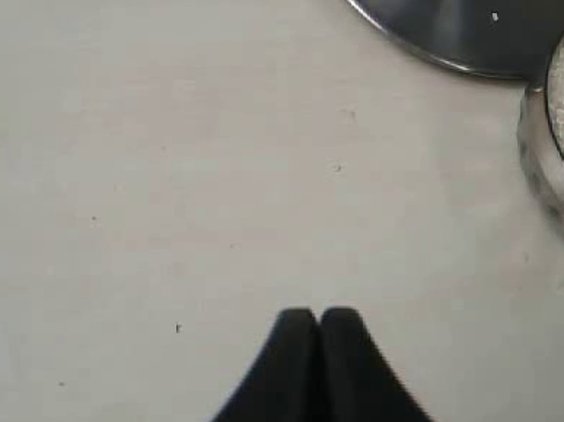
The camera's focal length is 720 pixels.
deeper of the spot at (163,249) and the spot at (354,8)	spot at (354,8)
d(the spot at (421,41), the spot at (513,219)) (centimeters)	10.7
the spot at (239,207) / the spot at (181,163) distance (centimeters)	3.4
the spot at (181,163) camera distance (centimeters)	33.7
